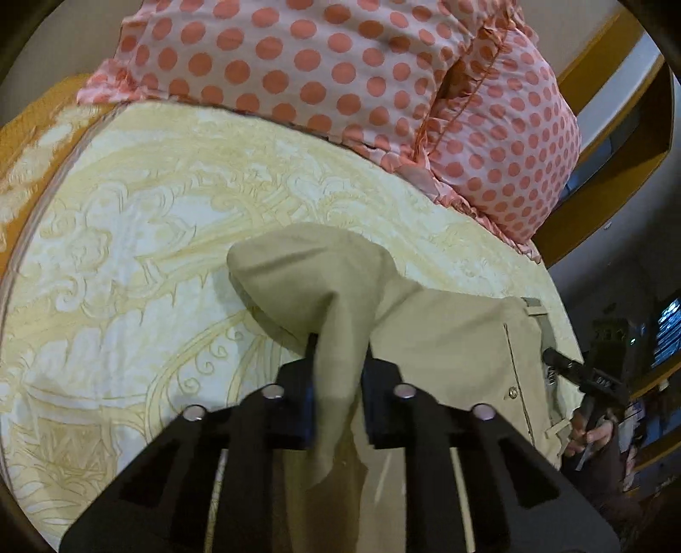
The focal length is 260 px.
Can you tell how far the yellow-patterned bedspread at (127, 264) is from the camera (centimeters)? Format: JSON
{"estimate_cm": 11}

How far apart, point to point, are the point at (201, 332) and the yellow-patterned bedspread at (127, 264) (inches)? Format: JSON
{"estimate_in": 2}

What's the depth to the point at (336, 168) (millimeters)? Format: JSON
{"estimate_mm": 261}

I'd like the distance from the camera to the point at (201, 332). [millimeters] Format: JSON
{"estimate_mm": 115}

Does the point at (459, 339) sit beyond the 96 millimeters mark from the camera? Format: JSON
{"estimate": true}

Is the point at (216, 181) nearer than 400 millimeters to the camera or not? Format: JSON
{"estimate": true}

